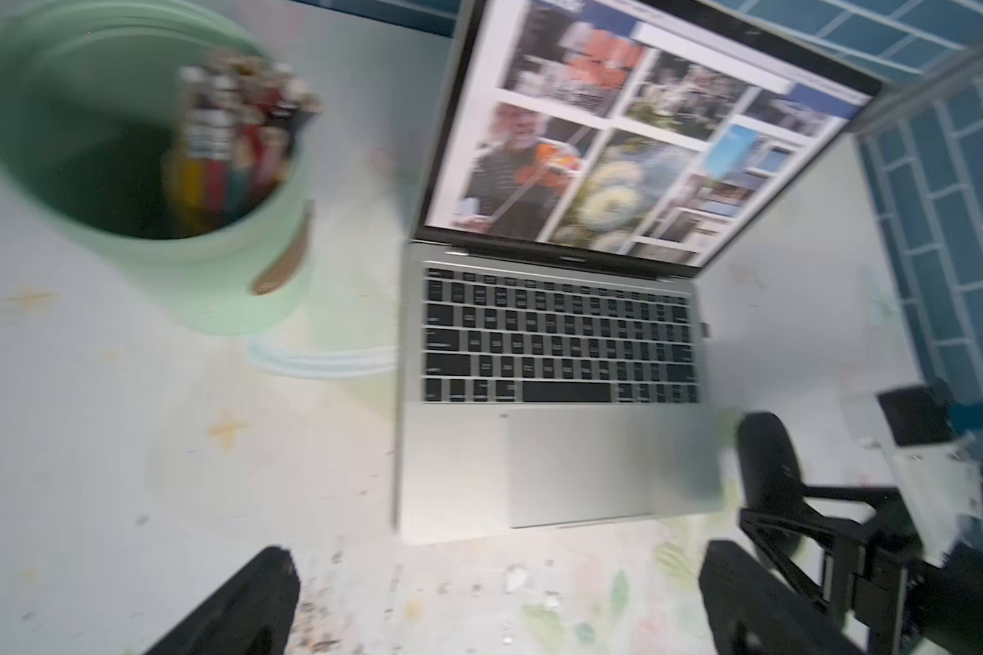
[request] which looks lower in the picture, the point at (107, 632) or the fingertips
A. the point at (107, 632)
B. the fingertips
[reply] A
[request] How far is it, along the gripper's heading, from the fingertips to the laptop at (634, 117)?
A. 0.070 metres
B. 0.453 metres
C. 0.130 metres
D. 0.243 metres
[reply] D
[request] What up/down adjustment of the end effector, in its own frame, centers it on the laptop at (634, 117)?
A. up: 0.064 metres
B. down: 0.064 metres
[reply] A
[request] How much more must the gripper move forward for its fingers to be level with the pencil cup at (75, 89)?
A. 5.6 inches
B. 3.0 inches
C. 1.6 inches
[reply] A
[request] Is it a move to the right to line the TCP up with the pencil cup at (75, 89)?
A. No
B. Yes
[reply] A
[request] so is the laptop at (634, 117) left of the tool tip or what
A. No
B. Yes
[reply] A
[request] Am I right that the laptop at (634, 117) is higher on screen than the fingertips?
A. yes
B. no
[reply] A
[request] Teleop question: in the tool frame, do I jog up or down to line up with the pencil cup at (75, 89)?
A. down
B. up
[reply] B
